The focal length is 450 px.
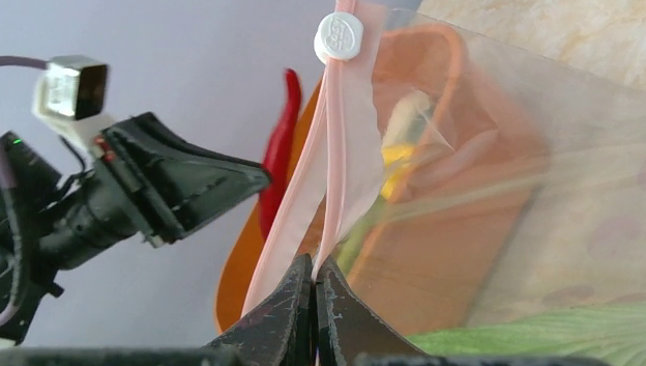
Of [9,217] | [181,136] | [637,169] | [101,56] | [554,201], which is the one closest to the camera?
[9,217]

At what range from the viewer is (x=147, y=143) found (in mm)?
337

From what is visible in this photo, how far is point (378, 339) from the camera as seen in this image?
0.08m

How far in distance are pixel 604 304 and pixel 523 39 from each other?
0.35m

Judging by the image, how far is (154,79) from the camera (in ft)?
2.37

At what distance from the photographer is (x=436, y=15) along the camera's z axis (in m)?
0.76

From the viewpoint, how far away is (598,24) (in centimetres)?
46.8

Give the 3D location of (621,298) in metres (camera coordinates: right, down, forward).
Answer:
(0.228, 0.088, 0.334)

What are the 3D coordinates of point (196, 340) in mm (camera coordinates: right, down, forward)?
(-236, 293, 824)

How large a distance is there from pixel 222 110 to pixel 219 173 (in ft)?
1.48

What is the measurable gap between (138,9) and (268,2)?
210 mm

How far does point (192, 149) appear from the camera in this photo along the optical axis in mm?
362

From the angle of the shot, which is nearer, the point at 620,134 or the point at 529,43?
the point at 620,134

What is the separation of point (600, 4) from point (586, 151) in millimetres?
192

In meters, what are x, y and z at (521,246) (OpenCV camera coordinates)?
(0.190, 0.060, 0.423)

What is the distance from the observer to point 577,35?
48.7 centimetres

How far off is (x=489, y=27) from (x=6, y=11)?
2.210 ft

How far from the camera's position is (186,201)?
0.35m

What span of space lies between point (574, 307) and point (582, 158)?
0.13 m

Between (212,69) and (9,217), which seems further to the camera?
(212,69)

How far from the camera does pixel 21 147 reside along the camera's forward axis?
34.7cm

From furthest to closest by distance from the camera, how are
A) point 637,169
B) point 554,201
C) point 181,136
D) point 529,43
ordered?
point 181,136 → point 529,43 → point 554,201 → point 637,169

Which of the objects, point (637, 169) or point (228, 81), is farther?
point (228, 81)
